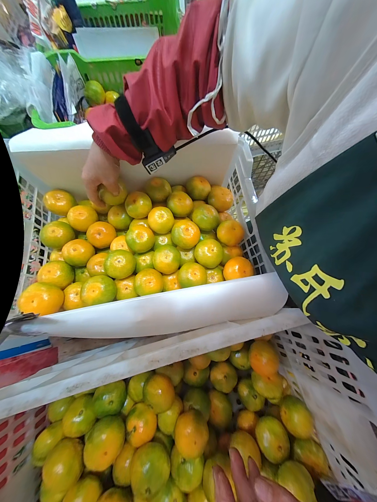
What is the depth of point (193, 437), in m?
0.289
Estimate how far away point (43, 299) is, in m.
0.302
